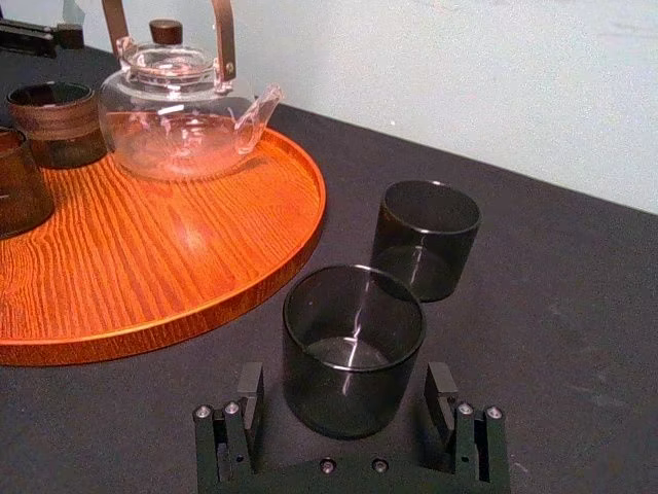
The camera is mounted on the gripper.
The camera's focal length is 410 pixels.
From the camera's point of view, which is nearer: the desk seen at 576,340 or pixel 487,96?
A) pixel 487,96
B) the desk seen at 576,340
B
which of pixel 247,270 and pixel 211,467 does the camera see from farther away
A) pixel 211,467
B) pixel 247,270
B
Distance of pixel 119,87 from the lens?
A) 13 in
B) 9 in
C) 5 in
A
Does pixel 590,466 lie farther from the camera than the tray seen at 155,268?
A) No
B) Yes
A
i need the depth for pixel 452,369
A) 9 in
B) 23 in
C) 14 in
A
